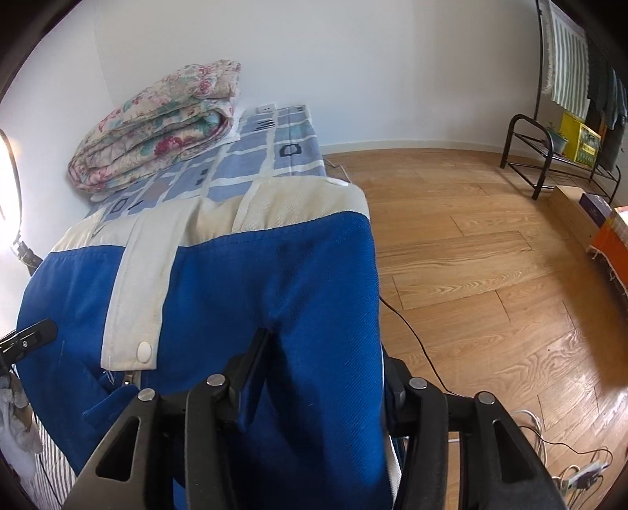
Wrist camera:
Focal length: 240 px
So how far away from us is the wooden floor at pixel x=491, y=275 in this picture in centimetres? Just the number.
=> 58.9
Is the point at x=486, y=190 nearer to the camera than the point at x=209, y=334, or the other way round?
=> point at x=209, y=334
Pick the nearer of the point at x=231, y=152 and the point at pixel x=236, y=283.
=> point at pixel x=236, y=283
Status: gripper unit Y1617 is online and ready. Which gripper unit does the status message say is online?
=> Unit Y1617
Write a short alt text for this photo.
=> A gripper's black jaws are around a blue and cream fabric item in a room with a bed and a wooden floor.
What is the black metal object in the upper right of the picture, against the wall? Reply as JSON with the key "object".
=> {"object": "clothes rack"}
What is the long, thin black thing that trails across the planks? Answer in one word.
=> Cable
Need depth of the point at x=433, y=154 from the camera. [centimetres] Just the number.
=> 105.2
